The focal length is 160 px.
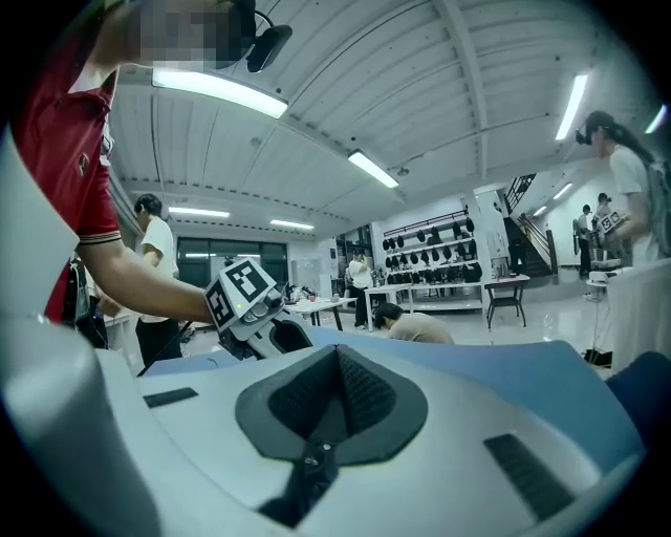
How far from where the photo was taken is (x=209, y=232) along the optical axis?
365.8 cm

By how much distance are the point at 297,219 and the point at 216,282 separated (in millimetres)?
4203

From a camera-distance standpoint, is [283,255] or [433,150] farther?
[283,255]

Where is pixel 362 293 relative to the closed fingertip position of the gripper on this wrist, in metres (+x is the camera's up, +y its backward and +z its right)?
(-0.456, -2.853, 0.456)

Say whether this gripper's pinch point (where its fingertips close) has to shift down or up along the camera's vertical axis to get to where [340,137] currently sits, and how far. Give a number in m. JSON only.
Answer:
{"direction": "up", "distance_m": 1.864}

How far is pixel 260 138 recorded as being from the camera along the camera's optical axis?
1.649m

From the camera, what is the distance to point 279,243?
4934mm

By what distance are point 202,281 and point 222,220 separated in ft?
5.913

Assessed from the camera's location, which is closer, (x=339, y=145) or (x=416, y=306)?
(x=339, y=145)

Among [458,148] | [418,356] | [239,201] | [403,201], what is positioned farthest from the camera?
[403,201]

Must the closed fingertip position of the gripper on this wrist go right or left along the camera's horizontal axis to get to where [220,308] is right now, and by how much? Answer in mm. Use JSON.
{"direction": "left", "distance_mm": 144}

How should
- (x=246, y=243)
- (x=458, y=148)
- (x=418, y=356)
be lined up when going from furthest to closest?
(x=246, y=243) → (x=458, y=148) → (x=418, y=356)

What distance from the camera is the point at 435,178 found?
2.906 metres

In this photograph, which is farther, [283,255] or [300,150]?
[283,255]

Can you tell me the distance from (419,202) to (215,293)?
4433 mm

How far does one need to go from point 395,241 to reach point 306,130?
2.795m

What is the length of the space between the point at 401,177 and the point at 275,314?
11.703 ft

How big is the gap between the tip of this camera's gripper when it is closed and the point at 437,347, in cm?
36.1

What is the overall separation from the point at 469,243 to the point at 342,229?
347.8cm

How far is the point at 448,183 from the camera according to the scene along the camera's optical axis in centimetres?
300.4

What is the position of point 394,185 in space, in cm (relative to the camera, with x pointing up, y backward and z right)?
(145.8, -255.7, 100.3)

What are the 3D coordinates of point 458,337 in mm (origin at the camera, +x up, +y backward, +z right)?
(-1010, -1820, 1711)

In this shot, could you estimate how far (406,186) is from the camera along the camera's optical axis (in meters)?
3.213

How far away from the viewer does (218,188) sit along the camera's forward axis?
240.1cm

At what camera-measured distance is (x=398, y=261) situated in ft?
11.303

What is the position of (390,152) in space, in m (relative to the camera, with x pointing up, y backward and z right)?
(1.864, -2.185, 0.847)

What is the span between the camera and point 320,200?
11.853ft
